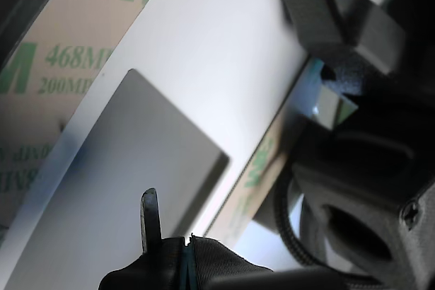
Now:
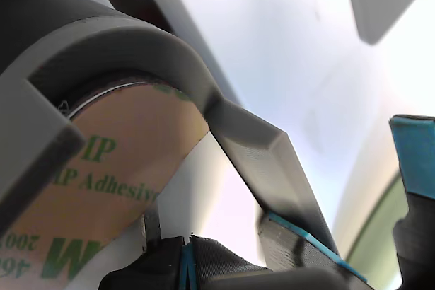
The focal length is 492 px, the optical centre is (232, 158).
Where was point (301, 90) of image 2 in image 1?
out of view
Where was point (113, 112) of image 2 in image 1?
out of view
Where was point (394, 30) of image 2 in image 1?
out of view
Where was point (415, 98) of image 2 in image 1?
out of view
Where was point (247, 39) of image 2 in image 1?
out of view
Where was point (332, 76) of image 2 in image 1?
out of view
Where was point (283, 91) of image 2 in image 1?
out of view
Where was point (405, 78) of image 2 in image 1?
out of view
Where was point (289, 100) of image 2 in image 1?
out of view
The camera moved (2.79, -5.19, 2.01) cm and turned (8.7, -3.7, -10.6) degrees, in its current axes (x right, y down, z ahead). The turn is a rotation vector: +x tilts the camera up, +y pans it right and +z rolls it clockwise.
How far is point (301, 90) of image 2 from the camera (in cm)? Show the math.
Same point in image 1: out of view, so can't triangulate
Depth by eye ≈ 30.9 cm
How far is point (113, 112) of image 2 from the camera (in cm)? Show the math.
Same point in image 1: out of view, so can't triangulate
Depth by eye ≈ 9.3 cm
